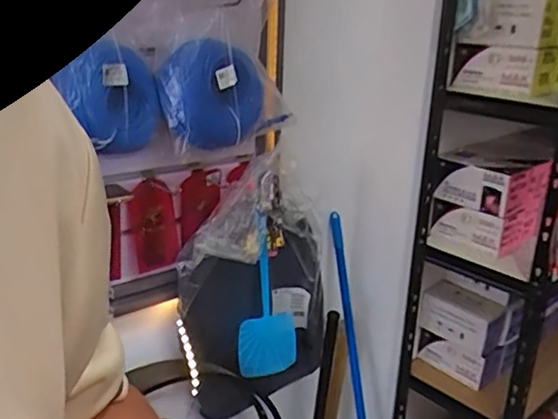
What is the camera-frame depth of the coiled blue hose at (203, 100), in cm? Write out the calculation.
Edges: (209, 37), (209, 150)
Actual size across the view ≈ 17.2 cm
Size in pixels = 150 − 37 = 113 px
Focal length ≈ 580 px
Depth = focal length × actual size / size in pixels = 580 × 17.2 / 113 = 88.3 cm
